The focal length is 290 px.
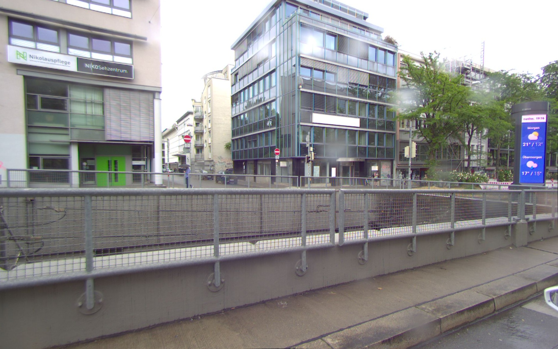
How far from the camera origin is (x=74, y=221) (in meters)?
8.68

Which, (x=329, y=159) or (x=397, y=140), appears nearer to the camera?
(x=329, y=159)

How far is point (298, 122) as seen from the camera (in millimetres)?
27252

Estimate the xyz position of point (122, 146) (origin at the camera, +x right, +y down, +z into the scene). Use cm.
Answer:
(-1179, -212, 2121)

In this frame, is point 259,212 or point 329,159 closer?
point 259,212

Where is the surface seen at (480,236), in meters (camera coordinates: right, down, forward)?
(3.63, 1.05, 5.20)

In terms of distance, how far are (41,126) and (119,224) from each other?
13.6 m

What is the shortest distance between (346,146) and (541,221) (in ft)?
80.2

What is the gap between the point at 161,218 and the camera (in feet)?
32.6

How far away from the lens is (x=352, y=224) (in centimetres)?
1470

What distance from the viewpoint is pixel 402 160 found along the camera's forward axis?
118ft

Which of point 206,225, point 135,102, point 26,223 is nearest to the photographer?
point 26,223

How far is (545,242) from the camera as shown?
6.11 meters

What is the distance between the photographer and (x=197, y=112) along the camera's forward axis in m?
57.9

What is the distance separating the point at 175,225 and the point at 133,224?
4.43 ft

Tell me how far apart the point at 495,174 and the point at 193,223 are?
46.0m

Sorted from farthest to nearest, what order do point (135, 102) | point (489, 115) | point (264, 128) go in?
point (489, 115)
point (264, 128)
point (135, 102)

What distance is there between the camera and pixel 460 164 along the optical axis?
127 ft

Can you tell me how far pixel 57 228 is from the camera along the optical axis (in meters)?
8.48

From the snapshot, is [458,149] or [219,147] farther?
[219,147]

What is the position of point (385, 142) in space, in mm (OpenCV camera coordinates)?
(12937, -4019, 35444)

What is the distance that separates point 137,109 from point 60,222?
13598 mm

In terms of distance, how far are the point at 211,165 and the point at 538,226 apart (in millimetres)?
50885
